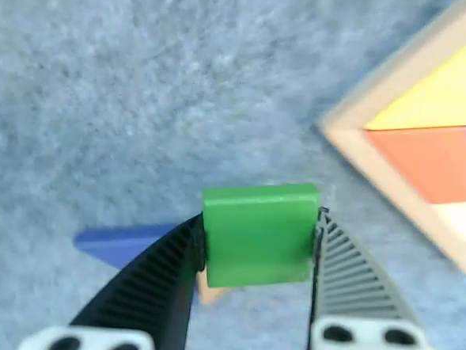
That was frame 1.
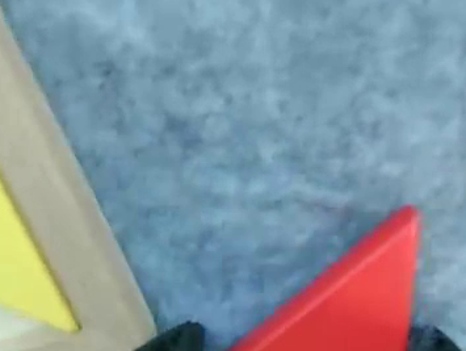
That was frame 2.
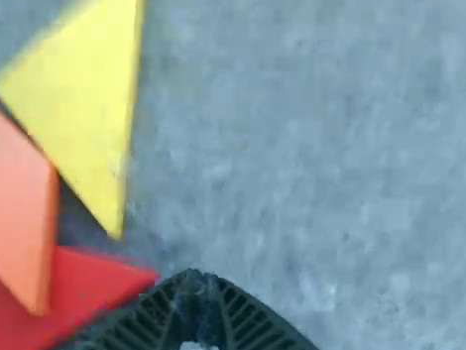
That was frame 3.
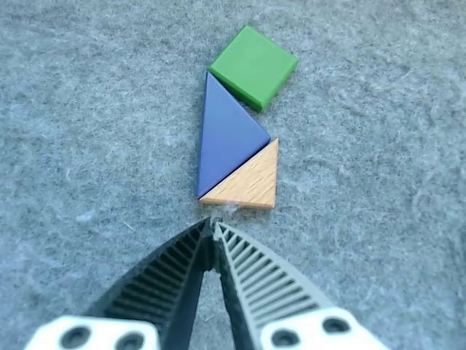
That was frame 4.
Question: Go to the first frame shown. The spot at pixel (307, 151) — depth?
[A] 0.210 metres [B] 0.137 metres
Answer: B

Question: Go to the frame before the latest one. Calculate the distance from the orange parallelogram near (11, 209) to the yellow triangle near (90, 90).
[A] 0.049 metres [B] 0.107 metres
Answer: A

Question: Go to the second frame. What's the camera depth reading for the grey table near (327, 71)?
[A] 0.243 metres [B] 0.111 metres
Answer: B

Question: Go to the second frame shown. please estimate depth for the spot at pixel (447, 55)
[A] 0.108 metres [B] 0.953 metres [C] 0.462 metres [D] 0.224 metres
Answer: A

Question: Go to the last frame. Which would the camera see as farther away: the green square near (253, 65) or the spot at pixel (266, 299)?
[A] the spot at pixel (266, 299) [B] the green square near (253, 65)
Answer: B

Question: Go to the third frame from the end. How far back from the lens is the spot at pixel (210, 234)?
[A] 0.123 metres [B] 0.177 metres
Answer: A

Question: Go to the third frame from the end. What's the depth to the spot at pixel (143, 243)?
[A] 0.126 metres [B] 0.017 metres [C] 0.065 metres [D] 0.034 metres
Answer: A

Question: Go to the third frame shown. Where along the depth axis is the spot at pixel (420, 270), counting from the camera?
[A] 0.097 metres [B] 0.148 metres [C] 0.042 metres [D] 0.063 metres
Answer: B

